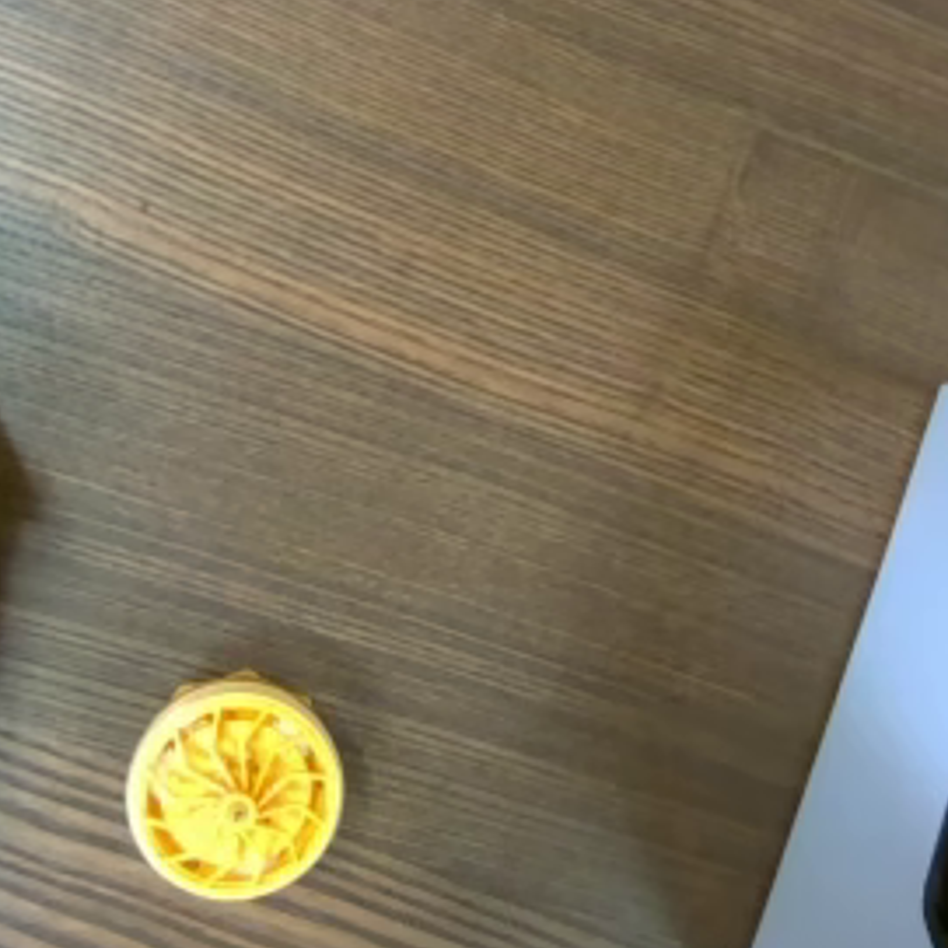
<question>Estimate the distance from the camera to the yellow disc. Roughly is fine.</question>
<answer>roughly 268mm</answer>
<question>will need to grip the yellow disc, how wide is it
Roughly is fine.</question>
<answer>roughly 52mm</answer>
